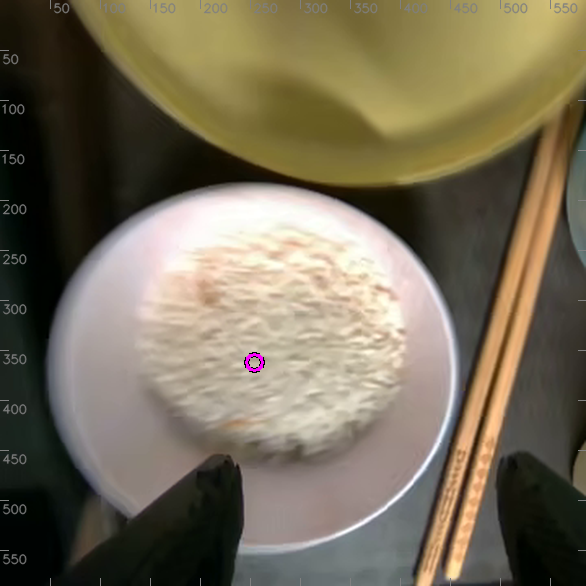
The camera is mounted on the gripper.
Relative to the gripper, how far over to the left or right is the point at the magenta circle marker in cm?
4.2 cm left or so.

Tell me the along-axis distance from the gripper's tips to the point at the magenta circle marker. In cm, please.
I'd say 9.8 cm.

